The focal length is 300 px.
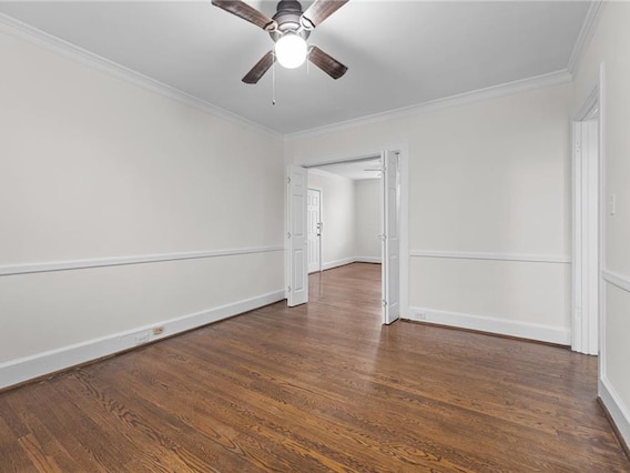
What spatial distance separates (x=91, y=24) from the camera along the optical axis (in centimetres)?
214

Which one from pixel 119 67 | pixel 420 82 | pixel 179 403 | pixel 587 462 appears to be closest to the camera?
pixel 587 462

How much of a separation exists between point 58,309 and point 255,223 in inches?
97.3

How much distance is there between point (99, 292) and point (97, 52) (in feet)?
6.82

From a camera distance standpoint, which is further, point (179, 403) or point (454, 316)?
point (454, 316)

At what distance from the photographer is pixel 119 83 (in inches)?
108

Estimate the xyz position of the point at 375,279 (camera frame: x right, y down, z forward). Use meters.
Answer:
(1.33, 0.95, 6.75)

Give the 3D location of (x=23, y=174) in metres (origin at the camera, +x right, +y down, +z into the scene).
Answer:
(-2.21, -0.47, 2.17)

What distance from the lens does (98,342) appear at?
8.50ft

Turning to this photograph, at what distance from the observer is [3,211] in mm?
2077

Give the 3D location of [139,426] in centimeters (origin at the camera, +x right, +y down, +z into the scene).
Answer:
(-105, 113, 173)

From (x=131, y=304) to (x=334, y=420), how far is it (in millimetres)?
2224

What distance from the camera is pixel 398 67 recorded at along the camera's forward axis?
2.84 meters

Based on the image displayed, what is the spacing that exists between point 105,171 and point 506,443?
11.6 ft

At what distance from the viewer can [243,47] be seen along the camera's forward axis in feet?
8.02

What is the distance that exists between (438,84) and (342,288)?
147 inches

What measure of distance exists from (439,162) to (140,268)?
3520 mm

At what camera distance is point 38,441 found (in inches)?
62.8

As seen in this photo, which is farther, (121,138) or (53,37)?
(121,138)

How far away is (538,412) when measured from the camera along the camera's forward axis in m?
1.95

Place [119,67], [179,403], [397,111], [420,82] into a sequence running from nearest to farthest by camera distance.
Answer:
1. [179,403]
2. [119,67]
3. [420,82]
4. [397,111]

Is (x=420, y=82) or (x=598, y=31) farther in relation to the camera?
(x=420, y=82)

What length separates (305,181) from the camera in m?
4.76
